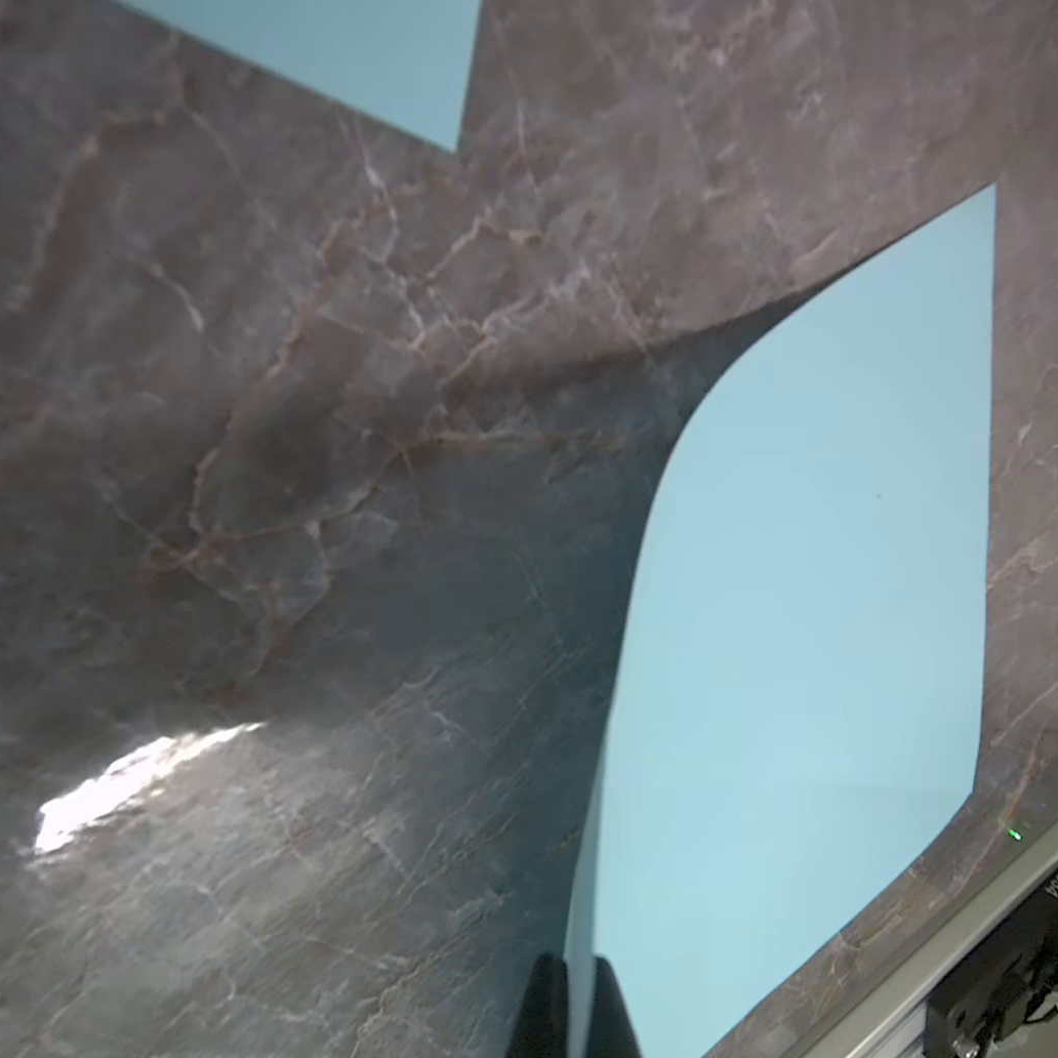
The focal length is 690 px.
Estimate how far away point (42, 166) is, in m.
0.072
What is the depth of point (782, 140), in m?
0.114
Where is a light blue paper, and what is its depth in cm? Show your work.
Pixel: (794, 728)
Edges: (736, 1023), (888, 249)
Apparent size = sqrt((888 - 736)**2 + (1023 - 249)**2) = 789 px
True size ~ 21.1 cm
Distance from the camera = focal length * true size / apparent size = 690 * 21.1 / 789 = 18.5 cm
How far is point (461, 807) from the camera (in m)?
0.133
